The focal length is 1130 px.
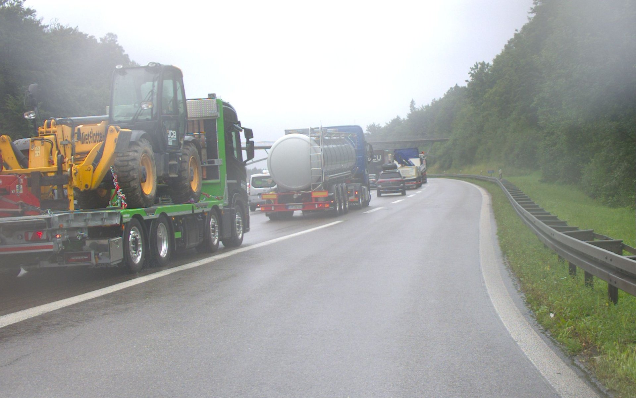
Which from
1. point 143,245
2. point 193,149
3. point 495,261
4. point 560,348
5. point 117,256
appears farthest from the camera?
point 193,149

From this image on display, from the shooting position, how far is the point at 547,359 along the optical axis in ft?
31.1

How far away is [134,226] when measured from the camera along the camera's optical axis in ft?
57.8

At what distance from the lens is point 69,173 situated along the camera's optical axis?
18.3 metres

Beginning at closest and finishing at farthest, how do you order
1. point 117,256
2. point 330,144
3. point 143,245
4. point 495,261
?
point 117,256 < point 143,245 < point 495,261 < point 330,144

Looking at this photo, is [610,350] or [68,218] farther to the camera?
[68,218]

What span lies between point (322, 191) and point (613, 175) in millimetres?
21111

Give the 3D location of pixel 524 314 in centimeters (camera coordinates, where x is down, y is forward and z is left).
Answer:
(129, 1237, -228)

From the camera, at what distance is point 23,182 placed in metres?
16.6

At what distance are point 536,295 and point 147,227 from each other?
716cm

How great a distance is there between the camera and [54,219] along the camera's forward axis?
48.6 ft

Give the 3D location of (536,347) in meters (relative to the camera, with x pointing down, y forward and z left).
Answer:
(1.34, 10.07, -1.95)

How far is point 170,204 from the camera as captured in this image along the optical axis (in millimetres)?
19525

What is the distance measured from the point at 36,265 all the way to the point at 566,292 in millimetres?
7994

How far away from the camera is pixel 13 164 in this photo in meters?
18.5

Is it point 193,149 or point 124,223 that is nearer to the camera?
point 124,223

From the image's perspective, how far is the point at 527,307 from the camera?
1322 centimetres

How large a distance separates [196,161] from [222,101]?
2.09 meters

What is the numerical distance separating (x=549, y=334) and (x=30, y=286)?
23.6 feet

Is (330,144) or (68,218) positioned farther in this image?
(330,144)

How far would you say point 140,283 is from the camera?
630 inches

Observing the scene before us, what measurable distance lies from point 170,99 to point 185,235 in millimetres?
2591

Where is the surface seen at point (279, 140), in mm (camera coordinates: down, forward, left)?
(-1878, 39498, 1286)
